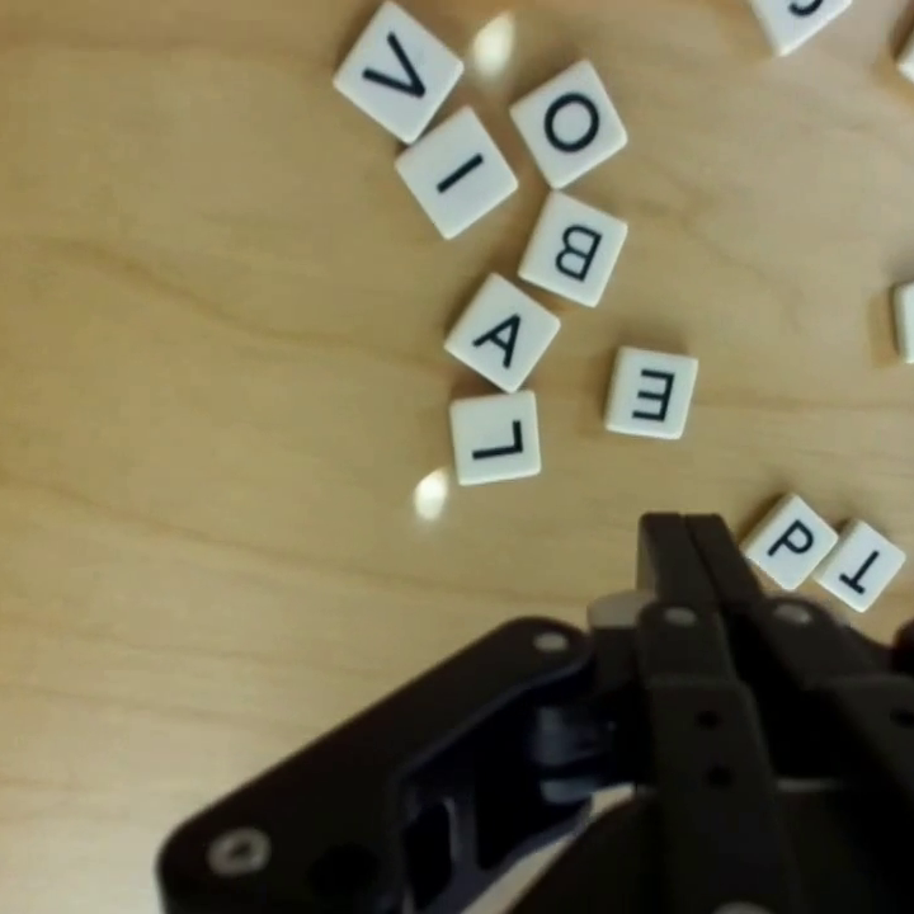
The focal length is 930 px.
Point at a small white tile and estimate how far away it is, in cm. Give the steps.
Position in the image: (569, 122)
Endpoints: (546, 82), (595, 167)
Apparent size = √((595 - 546)² + (167 - 82)²) = 98 px
Real size ≈ 1.9 cm
Depth = focal length × real size / apparent size = 930 × 1.9 / 98 = 18.0 cm
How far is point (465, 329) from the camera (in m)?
0.194
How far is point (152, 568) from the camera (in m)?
0.197
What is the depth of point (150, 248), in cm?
17.9
